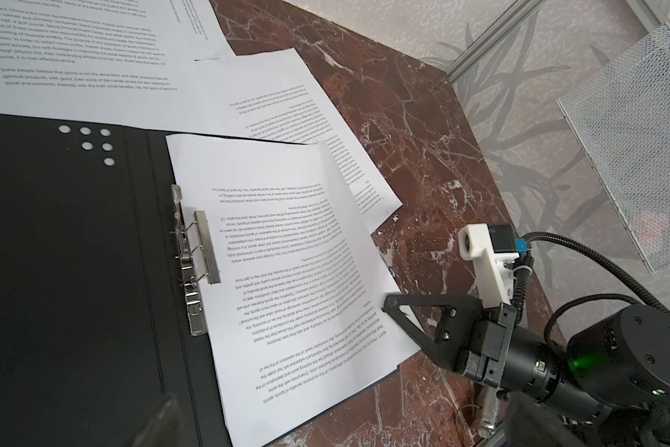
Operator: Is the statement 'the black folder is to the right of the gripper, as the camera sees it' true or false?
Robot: false
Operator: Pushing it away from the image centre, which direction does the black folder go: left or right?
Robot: left
